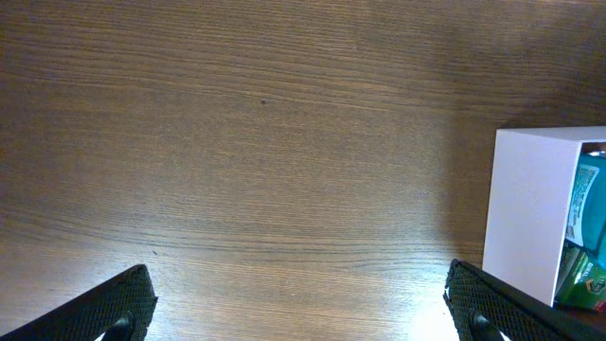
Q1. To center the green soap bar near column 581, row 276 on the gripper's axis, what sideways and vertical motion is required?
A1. 10.6 in to the right; 5.9 in down

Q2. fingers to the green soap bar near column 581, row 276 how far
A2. 13.5 in

